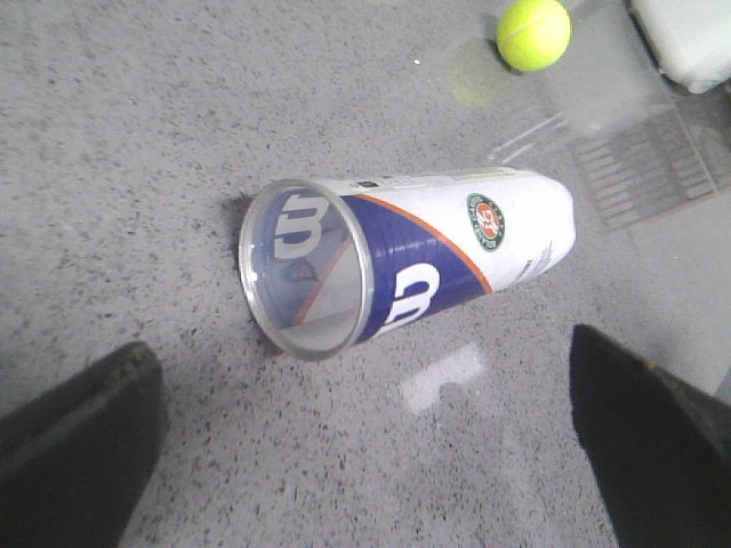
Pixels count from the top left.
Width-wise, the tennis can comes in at 0.066 m.
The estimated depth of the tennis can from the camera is 0.293 m.
